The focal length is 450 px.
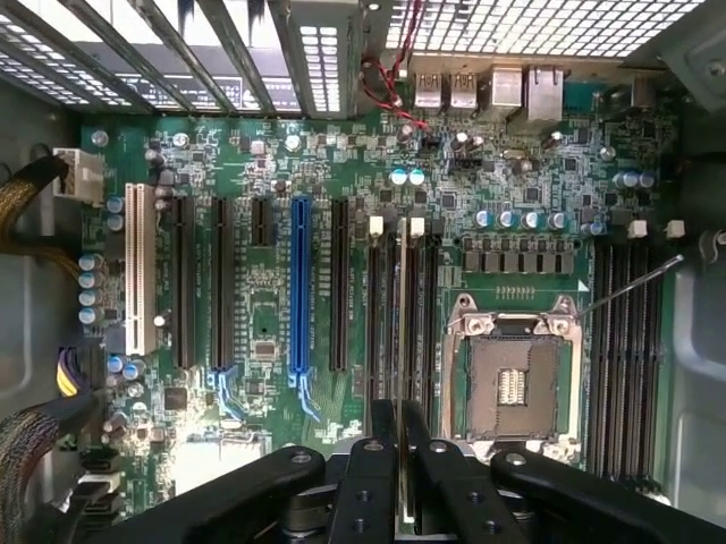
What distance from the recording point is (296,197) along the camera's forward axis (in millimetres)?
228

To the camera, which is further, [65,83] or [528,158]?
[528,158]

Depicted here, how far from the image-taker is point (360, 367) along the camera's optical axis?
0.242 metres

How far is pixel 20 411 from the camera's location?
0.166 m

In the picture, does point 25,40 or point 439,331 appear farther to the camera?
point 439,331

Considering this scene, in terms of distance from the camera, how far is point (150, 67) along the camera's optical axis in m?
0.175

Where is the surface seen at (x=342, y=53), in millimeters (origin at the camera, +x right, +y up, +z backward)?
(-7, 80, -158)

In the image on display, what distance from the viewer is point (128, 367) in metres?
0.228

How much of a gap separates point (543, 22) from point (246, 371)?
211 mm

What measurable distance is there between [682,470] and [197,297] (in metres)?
0.279

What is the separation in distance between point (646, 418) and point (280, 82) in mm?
257

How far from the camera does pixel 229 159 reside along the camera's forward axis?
0.235m

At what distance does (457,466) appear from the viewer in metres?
0.099

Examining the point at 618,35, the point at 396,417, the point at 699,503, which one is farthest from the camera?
the point at 699,503

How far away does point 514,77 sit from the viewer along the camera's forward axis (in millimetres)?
210

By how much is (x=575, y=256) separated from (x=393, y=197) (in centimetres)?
10.6

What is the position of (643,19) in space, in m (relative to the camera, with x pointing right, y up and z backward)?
(0.107, 0.098, -0.167)

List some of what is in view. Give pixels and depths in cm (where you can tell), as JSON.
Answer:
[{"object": "ram", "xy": [403, 329]}, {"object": "CPU socket", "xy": [511, 380], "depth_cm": 24.4}]
